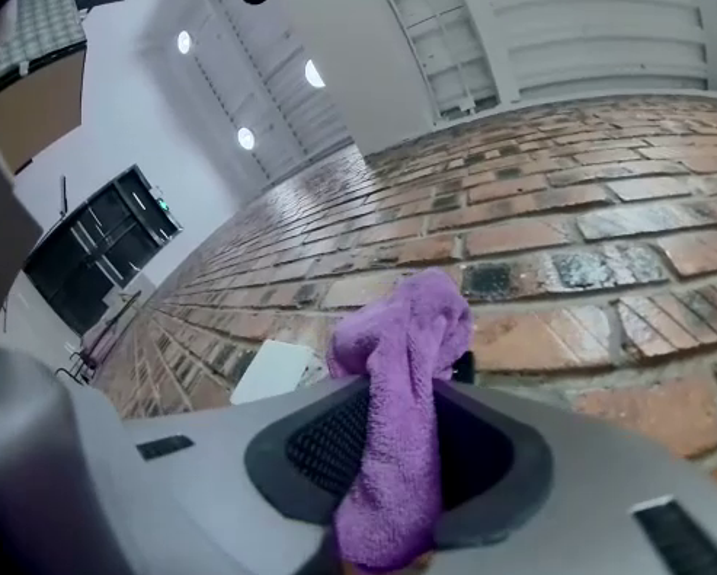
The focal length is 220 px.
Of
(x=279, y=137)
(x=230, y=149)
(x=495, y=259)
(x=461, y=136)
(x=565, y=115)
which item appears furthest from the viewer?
(x=230, y=149)

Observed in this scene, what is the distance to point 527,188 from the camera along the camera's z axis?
22.5 cm

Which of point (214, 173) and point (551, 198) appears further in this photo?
point (214, 173)

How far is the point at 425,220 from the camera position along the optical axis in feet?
0.991

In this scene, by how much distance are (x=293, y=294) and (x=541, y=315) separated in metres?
0.329

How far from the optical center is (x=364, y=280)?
0.911 ft

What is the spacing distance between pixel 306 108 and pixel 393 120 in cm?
375.6

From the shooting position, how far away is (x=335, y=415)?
79 mm

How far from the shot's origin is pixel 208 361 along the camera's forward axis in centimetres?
35.8

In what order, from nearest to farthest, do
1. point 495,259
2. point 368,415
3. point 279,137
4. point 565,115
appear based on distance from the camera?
point 368,415
point 495,259
point 565,115
point 279,137

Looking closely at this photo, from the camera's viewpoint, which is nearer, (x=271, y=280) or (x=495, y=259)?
(x=495, y=259)

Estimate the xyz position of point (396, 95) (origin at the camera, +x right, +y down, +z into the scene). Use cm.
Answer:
(14.1, -89.1, 79.7)

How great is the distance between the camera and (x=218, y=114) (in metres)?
3.984

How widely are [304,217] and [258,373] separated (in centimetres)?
55.3

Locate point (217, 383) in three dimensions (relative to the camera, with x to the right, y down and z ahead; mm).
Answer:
(-211, 142, 297)

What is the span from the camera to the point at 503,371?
0.394 feet

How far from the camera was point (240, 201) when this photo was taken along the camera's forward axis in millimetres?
4845

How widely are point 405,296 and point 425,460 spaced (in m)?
0.086

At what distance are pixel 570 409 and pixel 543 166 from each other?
0.349 meters

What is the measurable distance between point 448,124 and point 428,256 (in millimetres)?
958

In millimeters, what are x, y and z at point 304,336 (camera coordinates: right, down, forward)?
(-64, 59, 262)

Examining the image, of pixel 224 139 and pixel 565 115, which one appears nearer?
pixel 565 115

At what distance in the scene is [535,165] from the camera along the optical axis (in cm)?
25.1
